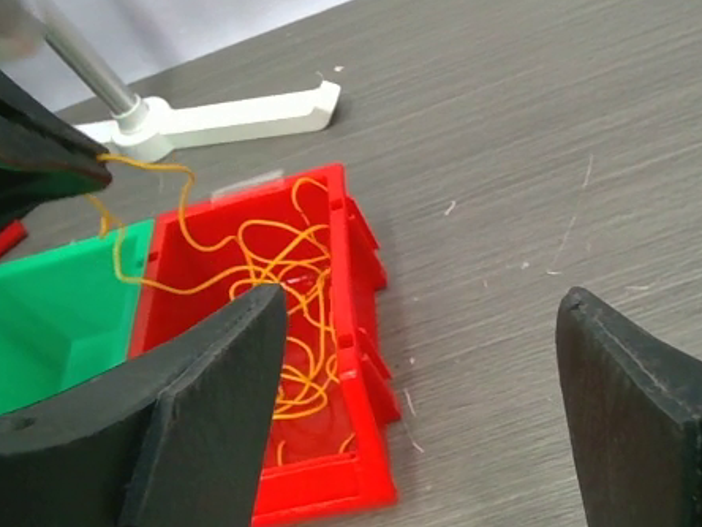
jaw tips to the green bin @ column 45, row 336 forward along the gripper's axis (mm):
146
